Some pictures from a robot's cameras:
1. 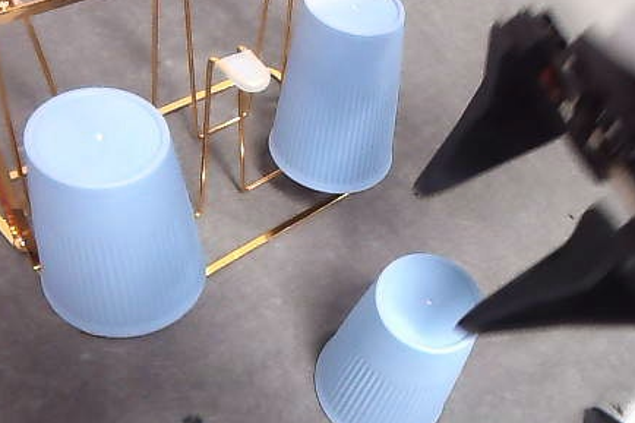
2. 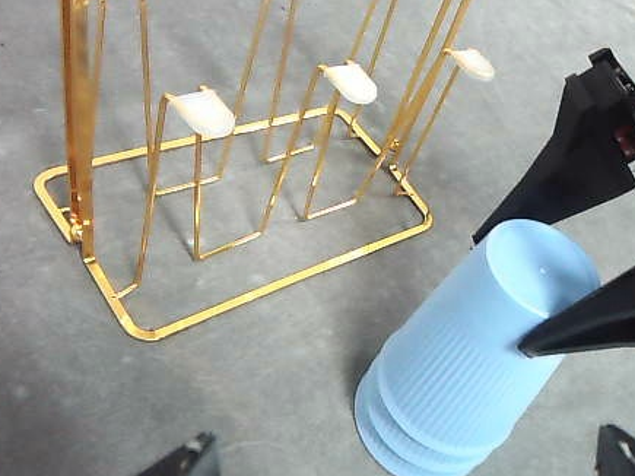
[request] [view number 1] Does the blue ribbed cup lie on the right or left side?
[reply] Left.
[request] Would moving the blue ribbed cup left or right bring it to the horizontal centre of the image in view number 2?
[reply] Left.
